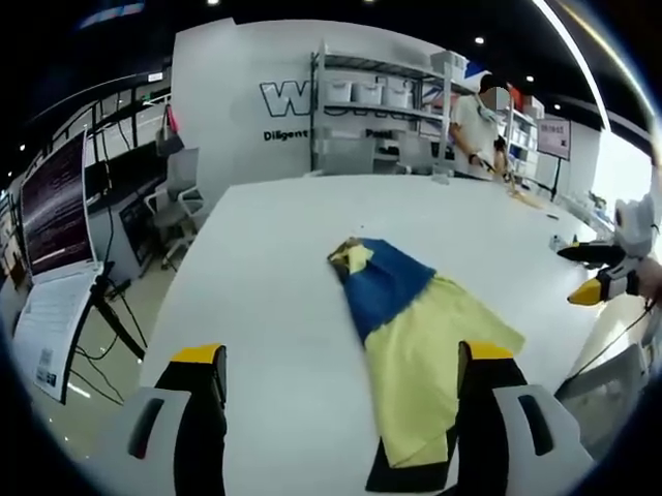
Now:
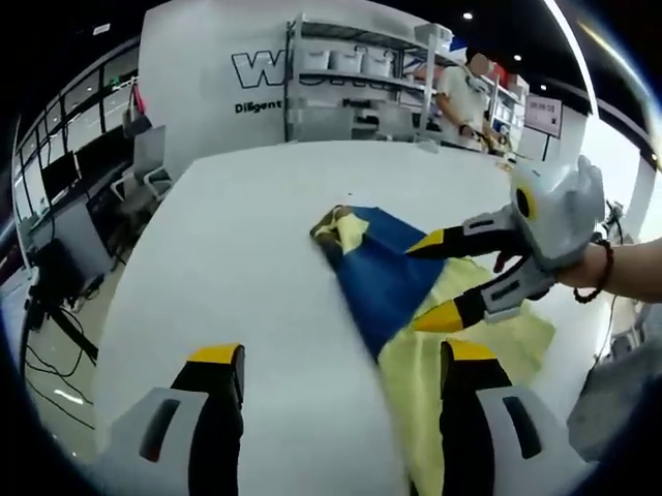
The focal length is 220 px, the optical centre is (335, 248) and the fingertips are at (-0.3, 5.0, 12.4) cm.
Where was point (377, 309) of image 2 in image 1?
[369, 314]
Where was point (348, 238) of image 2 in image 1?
[355, 262]
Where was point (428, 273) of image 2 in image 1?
[413, 289]
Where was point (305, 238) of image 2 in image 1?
[323, 262]
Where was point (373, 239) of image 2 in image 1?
[374, 264]
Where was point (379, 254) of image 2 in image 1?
[377, 275]
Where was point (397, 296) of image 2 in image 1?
[386, 305]
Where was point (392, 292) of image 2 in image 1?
[382, 303]
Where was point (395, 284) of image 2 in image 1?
[386, 297]
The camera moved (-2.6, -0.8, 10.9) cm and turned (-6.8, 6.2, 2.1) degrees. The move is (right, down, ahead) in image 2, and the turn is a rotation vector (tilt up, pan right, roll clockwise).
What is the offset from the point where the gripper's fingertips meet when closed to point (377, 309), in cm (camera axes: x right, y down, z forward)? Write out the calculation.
In image 1: (369, 314)
Lens distortion: small
Without the rotation = (369, 314) rotated by (6.8, -6.2, -2.1) degrees = (346, 285)
Parallax in x = 346 - 377 = -31 px
Pixels from centre = 346 - 335 = 11 px
Depth = (focal length * move right - pixels from centre * move ahead) / parallax = (220 * (-2.6) - 11 * 10.9) / (-31) = (-572 - 119.9) / (-31) = -691.9 / (-31) = 22.3 cm
Right of the camera ≈ 4.4 cm
Down from the camera ≈ 6.5 cm
From the fingertips = (right, down, depth) - fingertips = (4.4, 6.5, 22.3) - (-0.3, 5.0, 12.4) = (4.7, 1.5, 9.9) cm
Would closing now pinch that exact spot? no
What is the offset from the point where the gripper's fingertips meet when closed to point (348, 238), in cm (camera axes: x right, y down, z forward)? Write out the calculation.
In image 1: (355, 262)
Lens distortion: small
Without the rotation = (355, 262) rotated by (6.8, -6.2, -2.1) degrees = (331, 236)
Parallax in x = 331 - 348 = -17 px
Pixels from centre = 331 - 335 = -4 px
Depth = (focal length * move right - pixels from centre * move ahead) / parallax = (220 * (-2.6) - (-4) * 10.9) / (-17) = (-572 - (-43.6)) / (-17) = -528.4 / (-17) = 31.1 cm
Right of the camera = (x - centre x) * depth / focal length = (348 - 335) * 31.1 / 220 = 1.8 cm
Down from the camera = (y - centre y) * depth / focal length = (238 - 248) * 31.1 / 220 = -1.4 cm
From the fingertips = (right, down, depth) - fingertips = (1.8, -1.4, 31.1) - (-0.3, 5.0, 12.4) = (2.1, -6.4, 18.7) cm
Would closing now pinch that exact spot? no
